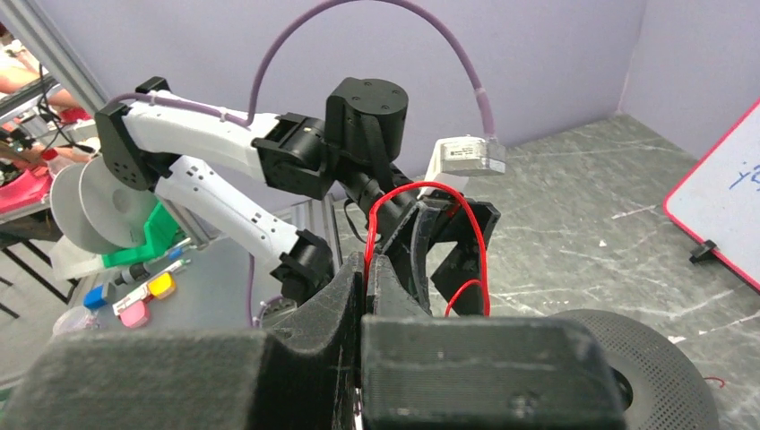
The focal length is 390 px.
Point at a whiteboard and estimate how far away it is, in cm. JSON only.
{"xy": [711, 205], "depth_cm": 57.6}
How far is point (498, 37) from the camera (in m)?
0.74
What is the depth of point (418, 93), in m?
0.78
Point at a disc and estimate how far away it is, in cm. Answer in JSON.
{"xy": [117, 206], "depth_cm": 79.9}
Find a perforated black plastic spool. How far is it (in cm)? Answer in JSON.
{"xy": [674, 403], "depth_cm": 40.0}
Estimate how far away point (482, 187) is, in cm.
80.9
